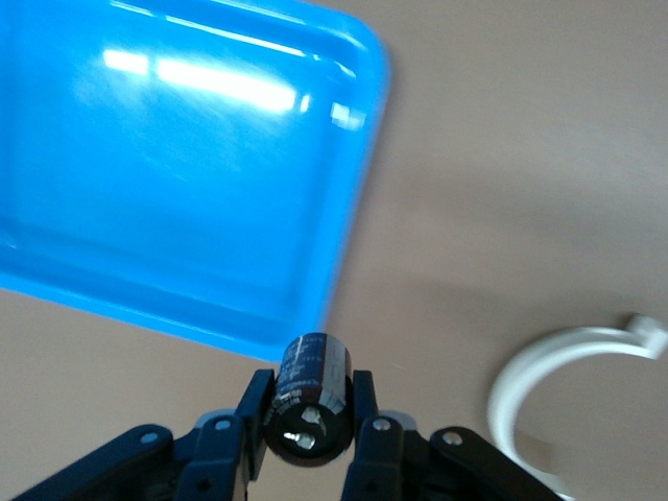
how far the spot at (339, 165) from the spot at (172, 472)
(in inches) 9.3 inches.
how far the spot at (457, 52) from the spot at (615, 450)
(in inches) 14.6 inches.
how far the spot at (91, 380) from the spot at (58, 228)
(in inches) 6.0 inches.
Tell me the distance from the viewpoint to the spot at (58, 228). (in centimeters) 34.5 centimeters.
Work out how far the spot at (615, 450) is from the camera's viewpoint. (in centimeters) 36.6 centimeters.
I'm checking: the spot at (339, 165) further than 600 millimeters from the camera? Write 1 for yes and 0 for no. 0
